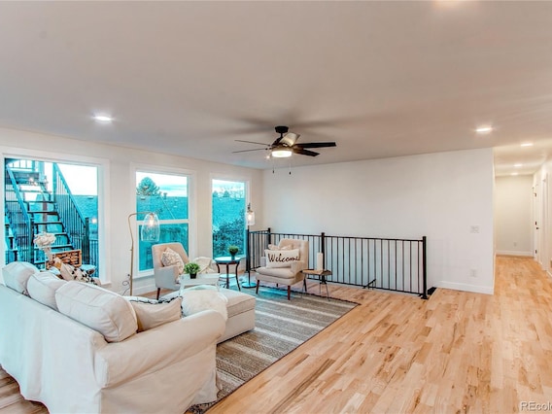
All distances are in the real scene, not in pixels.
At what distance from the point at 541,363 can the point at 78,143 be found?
615 centimetres

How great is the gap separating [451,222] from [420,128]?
2.44 metres

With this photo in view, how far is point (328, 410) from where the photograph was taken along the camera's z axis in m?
2.28

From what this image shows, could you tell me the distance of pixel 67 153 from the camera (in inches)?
175

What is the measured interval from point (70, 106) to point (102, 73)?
103cm

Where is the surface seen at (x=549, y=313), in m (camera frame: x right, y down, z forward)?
(3.76, 1.46, 4.32)

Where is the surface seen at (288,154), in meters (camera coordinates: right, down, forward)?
(0.14, -0.64, 3.73)

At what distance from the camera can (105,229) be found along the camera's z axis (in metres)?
4.85

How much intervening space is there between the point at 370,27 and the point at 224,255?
6.11m

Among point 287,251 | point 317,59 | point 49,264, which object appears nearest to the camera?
point 317,59

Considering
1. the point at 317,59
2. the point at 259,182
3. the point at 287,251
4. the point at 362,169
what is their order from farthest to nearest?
the point at 259,182 → the point at 362,169 → the point at 287,251 → the point at 317,59

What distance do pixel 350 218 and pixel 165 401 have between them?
17.6 ft

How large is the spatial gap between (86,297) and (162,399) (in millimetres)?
847

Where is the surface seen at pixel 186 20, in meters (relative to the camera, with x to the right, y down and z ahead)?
(-0.50, -1.02, 1.70)

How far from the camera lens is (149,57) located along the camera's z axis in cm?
212

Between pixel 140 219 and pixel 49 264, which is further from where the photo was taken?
pixel 140 219

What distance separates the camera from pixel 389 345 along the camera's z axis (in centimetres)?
334

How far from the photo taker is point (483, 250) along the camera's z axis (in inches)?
211

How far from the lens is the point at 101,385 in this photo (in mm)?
1757

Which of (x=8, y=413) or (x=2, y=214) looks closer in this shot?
(x=8, y=413)

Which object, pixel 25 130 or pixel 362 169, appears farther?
pixel 362 169

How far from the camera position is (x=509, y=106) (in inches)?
124

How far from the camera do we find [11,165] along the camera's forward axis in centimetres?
405
